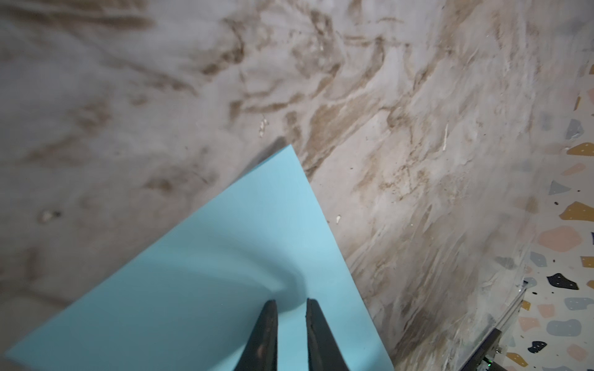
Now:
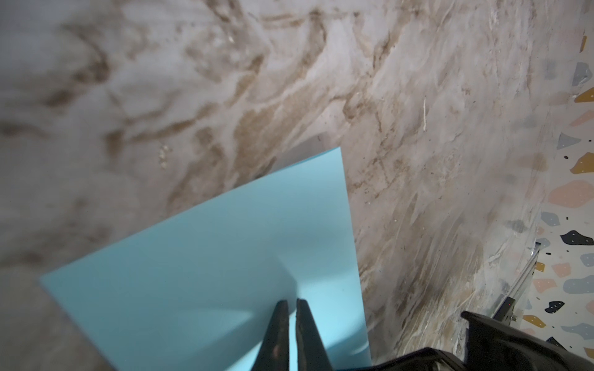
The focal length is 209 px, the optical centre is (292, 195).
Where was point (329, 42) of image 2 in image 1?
[386, 63]
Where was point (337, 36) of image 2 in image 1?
[391, 59]
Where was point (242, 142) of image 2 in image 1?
[314, 128]
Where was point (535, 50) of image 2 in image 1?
[537, 100]
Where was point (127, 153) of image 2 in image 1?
[241, 119]
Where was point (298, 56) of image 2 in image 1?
[363, 70]
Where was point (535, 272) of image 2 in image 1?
[521, 310]
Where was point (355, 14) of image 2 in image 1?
[407, 45]
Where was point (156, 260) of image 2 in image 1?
[240, 210]
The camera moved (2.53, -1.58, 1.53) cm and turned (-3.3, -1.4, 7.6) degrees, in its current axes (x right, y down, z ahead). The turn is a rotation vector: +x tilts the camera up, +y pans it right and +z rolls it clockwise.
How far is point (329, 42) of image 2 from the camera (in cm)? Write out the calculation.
Match in image 1: (386, 63)
Lens distortion: small, but non-square pixels can throw off triangulation
Estimated depth ≈ 8.5 cm
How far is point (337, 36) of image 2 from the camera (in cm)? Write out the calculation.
Match in image 1: (391, 59)
Lens distortion: small, but non-square pixels can throw off triangulation
Estimated depth ≈ 8.6 cm
